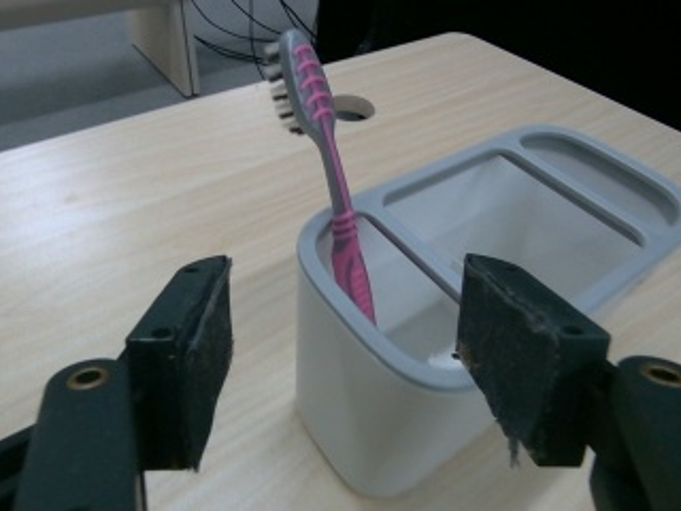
1. Say the depth of the point at column 245, row 382. Give it in meters.
It's 0.234m away.
2. How far is the point at column 237, row 33 to the grey rounded plastic holder @ column 384, row 420 in meters?
Best guess: 2.035m.
3. The point at column 30, row 86 and the point at column 505, row 126: which is further from the camera?
The point at column 30, row 86 is the farther one.
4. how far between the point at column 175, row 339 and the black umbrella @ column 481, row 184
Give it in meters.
I can't find the black umbrella in this picture.
